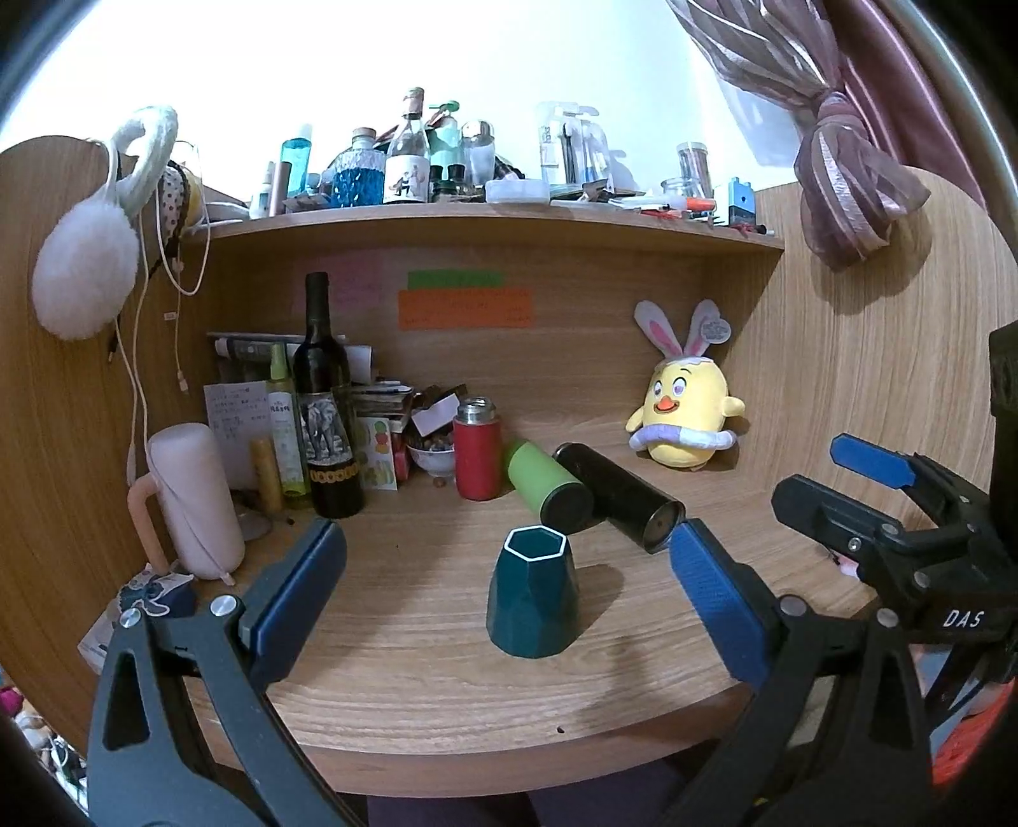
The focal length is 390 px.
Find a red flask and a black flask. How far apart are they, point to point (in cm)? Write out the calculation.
Red flask: pixel (478, 457), depth ≈ 48.8 cm
Black flask: pixel (621, 497), depth ≈ 40.7 cm
Offset across the image ≈ 16.5 cm
Depth offset = 48.8 - 40.7 = 8.1 cm
Straight-line distance = √(offset across the image² + depth offset²) = √(16.5² + 8.1²) = 18.4 cm
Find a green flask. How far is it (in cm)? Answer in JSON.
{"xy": [549, 487], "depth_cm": 41.9}
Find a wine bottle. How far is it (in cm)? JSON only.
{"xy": [328, 420], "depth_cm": 41.1}
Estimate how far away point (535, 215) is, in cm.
36.4
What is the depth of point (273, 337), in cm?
42.0
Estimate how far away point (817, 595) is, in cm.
26.9
